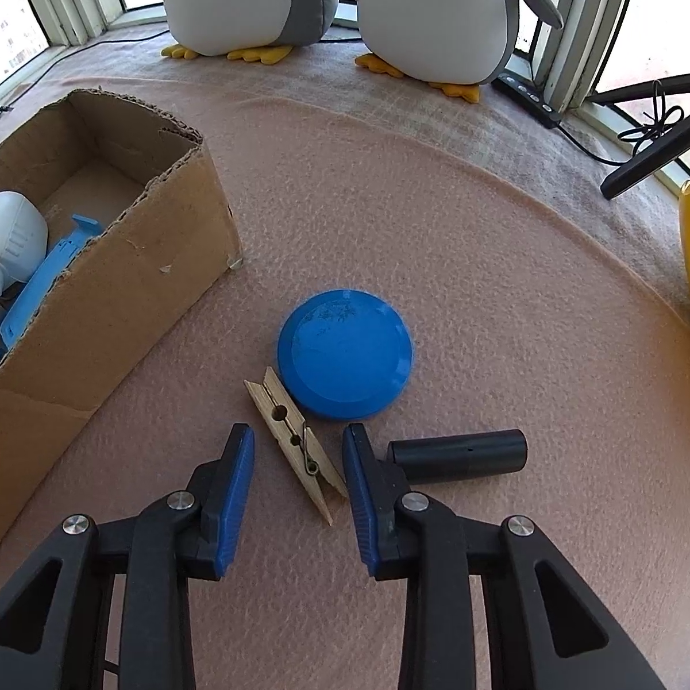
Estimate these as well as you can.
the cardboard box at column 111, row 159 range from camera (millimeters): 185
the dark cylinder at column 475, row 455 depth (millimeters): 106
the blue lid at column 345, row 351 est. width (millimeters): 49
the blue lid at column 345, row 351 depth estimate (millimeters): 125
